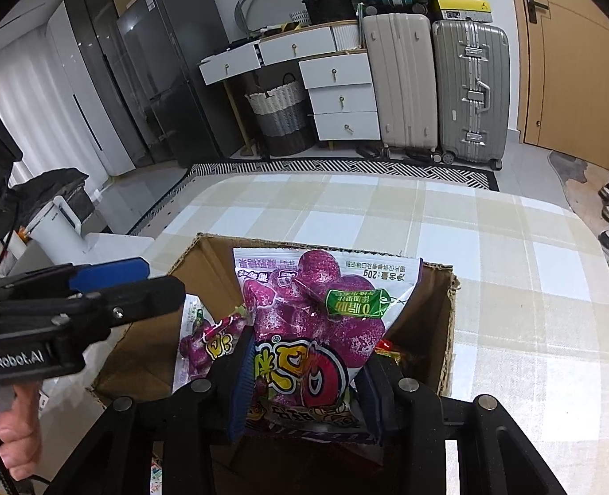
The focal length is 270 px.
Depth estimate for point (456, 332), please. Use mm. Estimated at 192 mm.
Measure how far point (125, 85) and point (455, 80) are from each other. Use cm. Around 228.1 cm, point to point.
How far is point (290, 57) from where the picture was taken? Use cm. 110.2 cm, roughly.
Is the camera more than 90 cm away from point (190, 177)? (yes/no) yes
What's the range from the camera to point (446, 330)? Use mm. It's about 111 mm away.
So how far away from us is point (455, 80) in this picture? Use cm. Its depth is about 91.3 cm.
